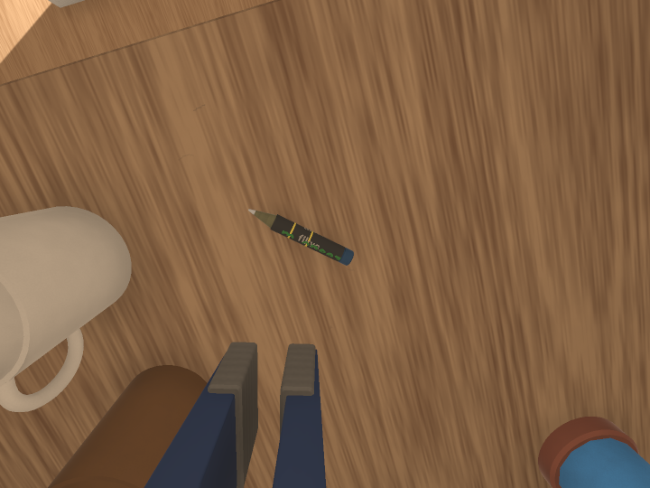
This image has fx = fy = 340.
(1) how far r the fingers from the marker
In meters, please.
Solution: 0.18 m.
(2) Forward gap along the tool axis between gripper tips and the mug @ (x=134, y=431)? In meters, please.
Solution: 0.12 m.
(3) What is the lateral distance, with direction, from the gripper tips to the mug @ (x=134, y=431)? In meters, please.
Solution: 0.11 m to the left.
(4) Which way is the mug @ (x=53, y=291), left or right of the gripper jaws?
Solution: Left.
(5) Is the surface at (x=331, y=31) at a distance of less than 0.4 m from the tips of the gripper fingers? Write 1 for yes and 0 for no.
Solution: 1
(6) Along the gripper's pointing direction, would the mug @ (x=53, y=291) lie beyond a 0.3 m advance? Write 1 for yes and 0 for no.
Solution: 0
(7) In the photo, does the surface at (x=17, y=444) appear to the left of the hand? Write 1 for yes and 0 for no.
Solution: 1
(8) What do the fingertips have to move, sideways, up/down and forward/back, to reach the surface at (x=377, y=95)? In meters, please.
Solution: 0.05 m to the right / 0.10 m up / 0.20 m forward.
